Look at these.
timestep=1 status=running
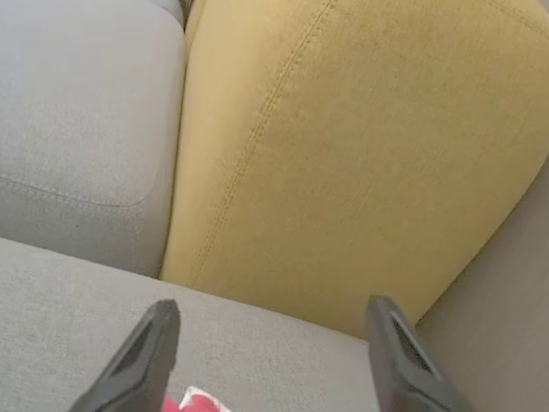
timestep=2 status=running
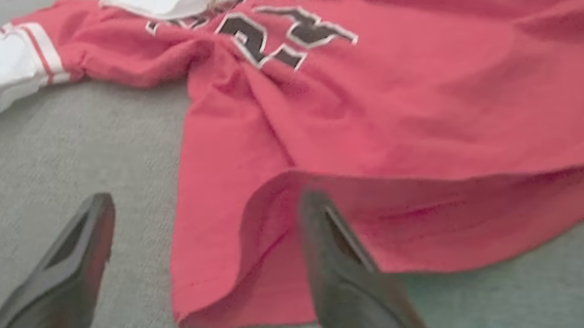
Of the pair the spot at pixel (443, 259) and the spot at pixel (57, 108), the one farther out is the spot at pixel (57, 108).
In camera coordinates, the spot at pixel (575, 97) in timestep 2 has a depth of 8.8 inches.
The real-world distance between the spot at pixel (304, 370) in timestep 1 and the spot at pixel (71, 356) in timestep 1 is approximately 6.8 inches.
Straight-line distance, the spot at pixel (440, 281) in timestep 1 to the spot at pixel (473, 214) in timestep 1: 3.5 inches.
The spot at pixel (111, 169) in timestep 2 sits 8.9 inches from the camera.
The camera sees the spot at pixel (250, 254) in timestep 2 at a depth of 6.8 inches.
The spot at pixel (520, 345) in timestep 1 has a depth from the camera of 17.4 inches.
